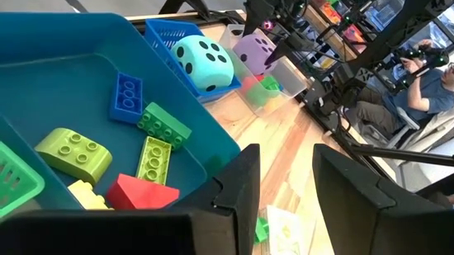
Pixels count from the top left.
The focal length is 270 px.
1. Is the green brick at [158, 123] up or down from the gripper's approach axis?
Down.
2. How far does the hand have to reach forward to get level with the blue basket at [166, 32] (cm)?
36.5 cm.
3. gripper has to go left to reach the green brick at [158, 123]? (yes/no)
Yes.
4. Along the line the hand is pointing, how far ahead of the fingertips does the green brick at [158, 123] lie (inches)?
8.3 in.
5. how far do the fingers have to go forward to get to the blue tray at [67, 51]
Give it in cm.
23.4 cm.
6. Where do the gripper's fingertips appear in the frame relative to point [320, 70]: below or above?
Below.
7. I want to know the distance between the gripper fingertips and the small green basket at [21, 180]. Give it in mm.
208 mm.
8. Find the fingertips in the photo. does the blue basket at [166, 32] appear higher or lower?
Higher.
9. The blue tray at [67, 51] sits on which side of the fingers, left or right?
Left.
